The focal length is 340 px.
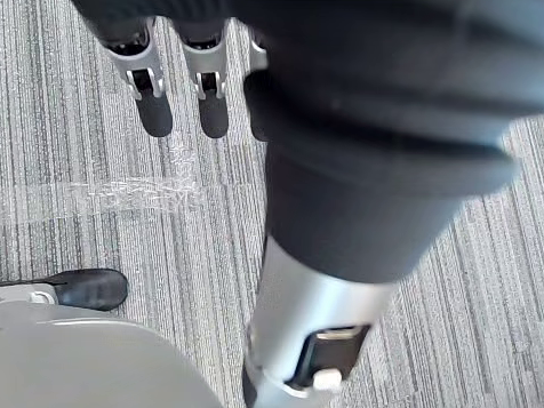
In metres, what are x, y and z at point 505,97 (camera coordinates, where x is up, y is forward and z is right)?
(0.014, 0.047, 0.031)

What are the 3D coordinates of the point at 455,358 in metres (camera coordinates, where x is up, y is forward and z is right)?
(-0.355, 0.836, 0.422)

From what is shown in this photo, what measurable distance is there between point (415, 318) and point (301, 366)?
78.1 cm

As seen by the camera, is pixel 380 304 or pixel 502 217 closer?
pixel 380 304

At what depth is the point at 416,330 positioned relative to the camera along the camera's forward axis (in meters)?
0.792

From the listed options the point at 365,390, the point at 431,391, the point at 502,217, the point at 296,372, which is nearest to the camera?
the point at 296,372

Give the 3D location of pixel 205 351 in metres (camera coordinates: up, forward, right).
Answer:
(-0.243, 0.576, -0.111)

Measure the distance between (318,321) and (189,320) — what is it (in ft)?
1.769

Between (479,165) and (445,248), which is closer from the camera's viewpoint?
(479,165)

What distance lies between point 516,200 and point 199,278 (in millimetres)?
949

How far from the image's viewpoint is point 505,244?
38.74 inches

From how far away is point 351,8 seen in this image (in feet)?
0.138

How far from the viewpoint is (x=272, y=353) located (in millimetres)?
108

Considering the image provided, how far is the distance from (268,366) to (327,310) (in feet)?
0.168

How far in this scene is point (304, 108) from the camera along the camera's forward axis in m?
0.051

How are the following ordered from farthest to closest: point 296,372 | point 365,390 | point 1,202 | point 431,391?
point 431,391
point 365,390
point 1,202
point 296,372

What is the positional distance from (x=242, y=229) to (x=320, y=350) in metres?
0.532

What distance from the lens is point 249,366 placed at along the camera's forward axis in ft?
0.409

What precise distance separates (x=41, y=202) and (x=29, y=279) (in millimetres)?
111

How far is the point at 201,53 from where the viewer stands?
0.125 m

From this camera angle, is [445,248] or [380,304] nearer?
[380,304]

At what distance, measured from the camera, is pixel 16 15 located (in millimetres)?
512

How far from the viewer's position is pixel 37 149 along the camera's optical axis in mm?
503
